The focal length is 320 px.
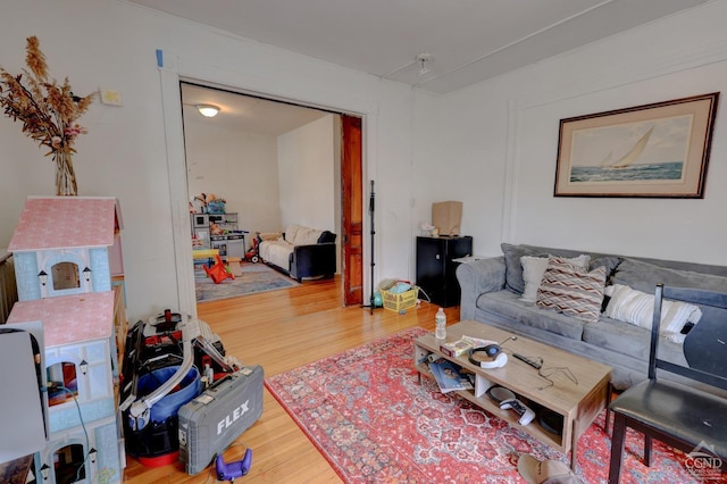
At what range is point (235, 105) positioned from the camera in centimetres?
509

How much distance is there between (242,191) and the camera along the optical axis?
291 inches

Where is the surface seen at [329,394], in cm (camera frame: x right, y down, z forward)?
(-23, 105, 220)

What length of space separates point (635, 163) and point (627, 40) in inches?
41.5

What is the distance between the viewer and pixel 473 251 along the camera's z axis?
4.17m

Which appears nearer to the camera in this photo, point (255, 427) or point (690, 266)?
point (255, 427)

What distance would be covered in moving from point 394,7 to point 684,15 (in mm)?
2232

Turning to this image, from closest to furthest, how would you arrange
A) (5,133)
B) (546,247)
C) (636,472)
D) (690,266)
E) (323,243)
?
1. (636,472)
2. (5,133)
3. (690,266)
4. (546,247)
5. (323,243)

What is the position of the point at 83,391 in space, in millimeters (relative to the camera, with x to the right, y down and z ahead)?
(-1204, 642, 1372)

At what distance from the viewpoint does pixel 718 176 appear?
7.88ft

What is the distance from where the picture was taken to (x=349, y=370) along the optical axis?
2.49 meters

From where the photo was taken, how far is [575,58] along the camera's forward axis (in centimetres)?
308

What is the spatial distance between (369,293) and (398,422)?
2183 millimetres

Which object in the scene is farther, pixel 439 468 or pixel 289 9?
pixel 289 9

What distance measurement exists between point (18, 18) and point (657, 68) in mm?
4701

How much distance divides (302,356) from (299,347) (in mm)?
181

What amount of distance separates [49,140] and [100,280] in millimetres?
802

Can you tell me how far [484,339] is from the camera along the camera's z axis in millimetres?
2176

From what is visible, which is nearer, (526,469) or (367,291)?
(526,469)

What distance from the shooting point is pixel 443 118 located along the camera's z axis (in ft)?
14.5

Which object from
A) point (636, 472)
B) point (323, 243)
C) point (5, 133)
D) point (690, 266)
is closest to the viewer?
point (636, 472)

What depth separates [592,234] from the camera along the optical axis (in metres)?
3.09

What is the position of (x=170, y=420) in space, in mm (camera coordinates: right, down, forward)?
(-991, 921, 1642)
